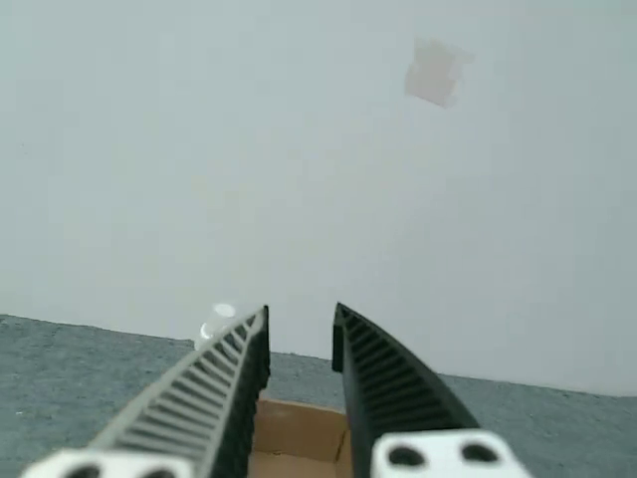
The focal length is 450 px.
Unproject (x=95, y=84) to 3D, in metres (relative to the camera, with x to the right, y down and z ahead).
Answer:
(-0.215, -0.153, 0.434)

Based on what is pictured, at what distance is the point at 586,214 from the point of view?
0.514 m

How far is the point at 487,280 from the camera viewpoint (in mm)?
554

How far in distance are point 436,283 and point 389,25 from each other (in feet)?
0.973

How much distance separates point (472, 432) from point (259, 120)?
426mm

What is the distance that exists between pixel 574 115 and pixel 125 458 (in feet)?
1.727

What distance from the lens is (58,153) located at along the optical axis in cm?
45.2

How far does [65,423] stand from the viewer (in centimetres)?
33.8

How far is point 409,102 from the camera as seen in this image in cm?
46.2

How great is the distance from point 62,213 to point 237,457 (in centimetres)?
46.8

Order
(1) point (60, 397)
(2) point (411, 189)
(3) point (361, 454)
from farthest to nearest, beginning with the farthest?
(2) point (411, 189) > (1) point (60, 397) > (3) point (361, 454)

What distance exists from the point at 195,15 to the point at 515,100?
0.326 metres

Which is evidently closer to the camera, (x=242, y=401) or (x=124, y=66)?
(x=242, y=401)

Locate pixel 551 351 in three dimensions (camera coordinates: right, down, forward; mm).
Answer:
(305, 141, 589)

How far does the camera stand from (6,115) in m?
0.434

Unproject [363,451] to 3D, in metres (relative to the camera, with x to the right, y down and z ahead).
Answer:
(0.008, 0.038, 0.083)

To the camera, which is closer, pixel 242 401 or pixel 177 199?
pixel 242 401

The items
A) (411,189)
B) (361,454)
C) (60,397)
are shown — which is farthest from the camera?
(411,189)

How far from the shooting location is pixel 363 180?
0.497 meters

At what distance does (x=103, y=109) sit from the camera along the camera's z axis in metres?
0.443

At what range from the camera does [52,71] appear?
1.395ft

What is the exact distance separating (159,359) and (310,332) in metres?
0.182
